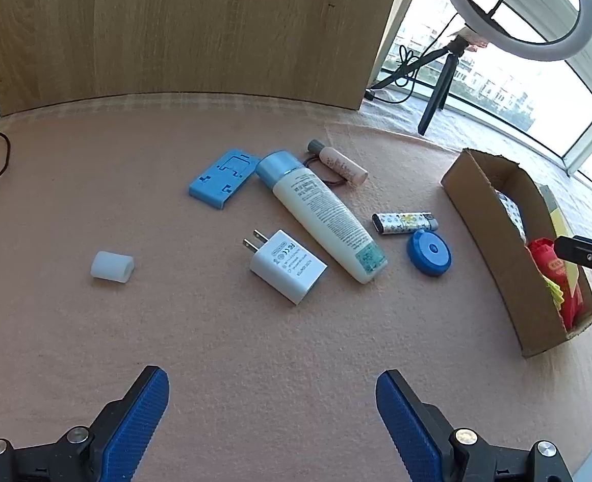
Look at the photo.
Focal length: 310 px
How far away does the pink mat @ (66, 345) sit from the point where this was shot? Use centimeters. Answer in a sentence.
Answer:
The range from the camera to the pink mat @ (66, 345) is 16.5 cm.
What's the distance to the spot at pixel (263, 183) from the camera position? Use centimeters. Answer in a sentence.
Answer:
In camera coordinates, the spot at pixel (263, 183) has a depth of 29.7 cm.
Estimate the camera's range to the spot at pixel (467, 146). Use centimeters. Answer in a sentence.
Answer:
From the lens, the spot at pixel (467, 146) is about 51.3 cm away.
